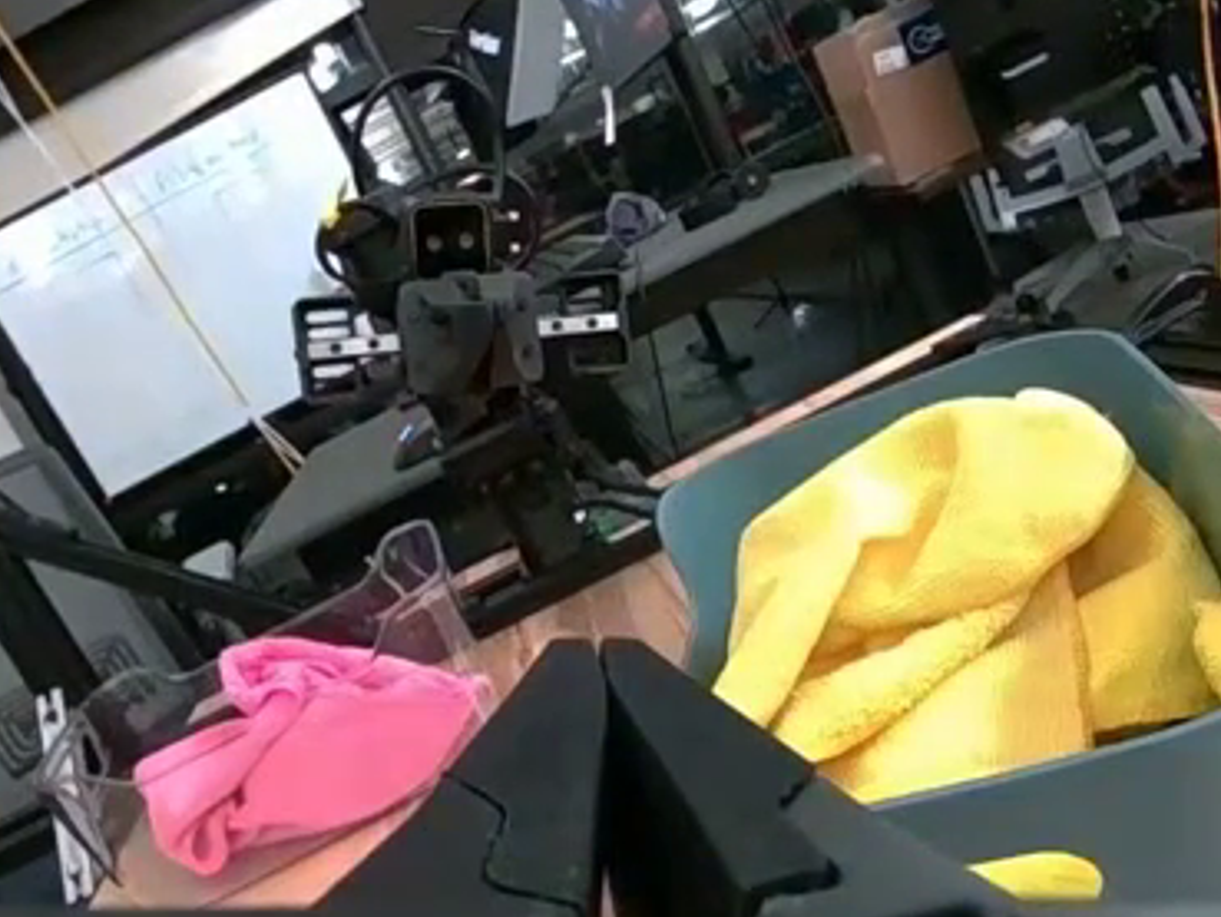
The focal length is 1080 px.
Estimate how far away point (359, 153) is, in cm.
332.7
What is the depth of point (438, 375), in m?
0.565
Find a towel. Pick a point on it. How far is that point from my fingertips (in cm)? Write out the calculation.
Where the fingertips would meet: at (612, 687), depth ≈ 10.9 cm
Towel: at (342, 743), depth ≈ 58.4 cm
Ahead = object depth - fingertip depth = 58.4 - 10.9 = 47.5 cm
Right of the fingertips ≈ -10.0 cm
Down from the fingertips ≈ 11.1 cm
Total distance = √(ahead² + right² + down²) = √(47.5² + (-10.0)² + 11.1²) = 49.8 cm
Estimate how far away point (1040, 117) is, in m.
2.282
